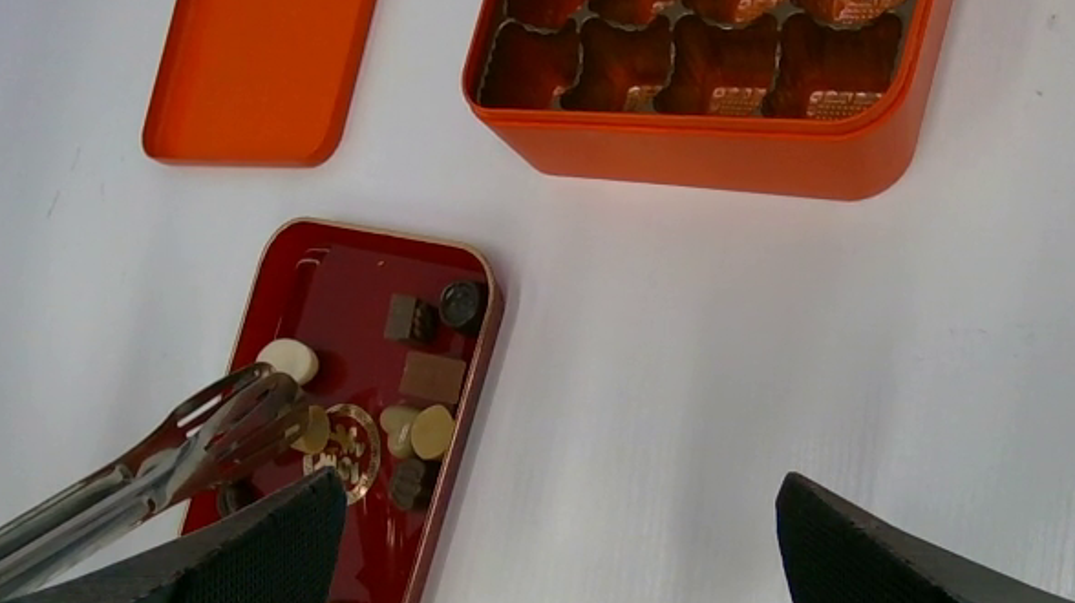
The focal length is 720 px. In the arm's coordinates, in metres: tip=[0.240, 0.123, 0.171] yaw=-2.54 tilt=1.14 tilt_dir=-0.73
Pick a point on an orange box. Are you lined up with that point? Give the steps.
Orange box: at (582, 92)
Going straight down, the gripper lands at: (743, 520)
Gap right in the image ~ -0.052 m
Gap up in the image ~ 0.184 m
Image right, in the arm's axes = (cos(yaw), sin(yaw)) = (cos(-2.54), sin(-2.54)) = (-0.824, -0.566)
Image up, in the arm's axes = (-sin(yaw), cos(yaw)) = (0.566, -0.824)
Move = gap right * image right + gap up * image up = -0.052 * (-0.824, -0.566) + 0.184 * (0.566, -0.824) = (0.147, -0.122) m
New position = tip + move = (0.240, 0.123) + (0.147, -0.122) = (0.387, 0.001) m
Distance to move = sqrt(0.147**2 + (-0.122)**2) = 0.191 m
Lined up (within 0.02 m)? 0.191 >= 0.02, so no
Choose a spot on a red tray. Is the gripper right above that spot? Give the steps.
Red tray: at (326, 280)
Going straight down, the gripper lands at: (743, 520)
Gap right in the image ~ -0.230 m
Gap up in the image ~ 0.138 m
Image right, in the arm's axes = (cos(yaw), sin(yaw)) = (cos(-2.54), sin(-2.54)) = (-0.824, -0.566)
Image up, in the arm's axes = (-sin(yaw), cos(yaw)) = (0.566, -0.824)
Move = gap right * image right + gap up * image up = -0.230 * (-0.824, -0.566) + 0.138 * (0.566, -0.824) = (0.268, 0.016) m
New position = tip + move = (0.240, 0.123) + (0.268, 0.016) = (0.508, 0.139) m
Distance to move = sqrt(0.268**2 + 0.016**2) = 0.268 m
Lined up (within 0.02 m)? 0.268 >= 0.02, so no
